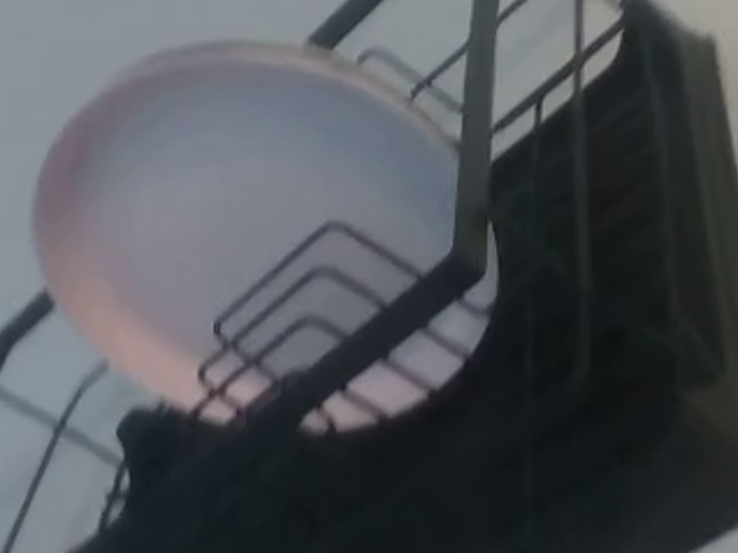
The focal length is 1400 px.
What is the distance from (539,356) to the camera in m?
0.502

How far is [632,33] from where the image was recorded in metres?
0.615

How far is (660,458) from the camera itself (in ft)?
1.362

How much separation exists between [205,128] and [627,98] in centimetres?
17.4

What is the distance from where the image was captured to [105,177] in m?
0.572

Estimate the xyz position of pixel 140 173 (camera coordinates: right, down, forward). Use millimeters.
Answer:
(-91, -41, 568)

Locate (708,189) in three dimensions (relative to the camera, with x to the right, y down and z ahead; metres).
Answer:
(0.125, -0.032, 0.511)

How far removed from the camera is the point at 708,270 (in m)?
0.468

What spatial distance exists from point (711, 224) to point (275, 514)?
0.239 metres

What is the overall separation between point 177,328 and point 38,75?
277mm

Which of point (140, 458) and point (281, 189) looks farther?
point (140, 458)

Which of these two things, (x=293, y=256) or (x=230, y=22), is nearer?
(x=293, y=256)

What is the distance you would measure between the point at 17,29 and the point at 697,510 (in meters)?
0.524

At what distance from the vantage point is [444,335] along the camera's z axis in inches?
20.96

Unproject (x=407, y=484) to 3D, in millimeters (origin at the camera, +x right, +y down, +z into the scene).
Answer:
(14, 78, 527)

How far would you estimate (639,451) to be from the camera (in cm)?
41.8

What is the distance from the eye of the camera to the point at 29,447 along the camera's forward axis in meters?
1.021

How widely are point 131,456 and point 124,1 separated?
0.259 meters

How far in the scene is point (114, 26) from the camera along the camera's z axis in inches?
31.33

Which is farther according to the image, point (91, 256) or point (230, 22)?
point (230, 22)

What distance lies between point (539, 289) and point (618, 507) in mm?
124
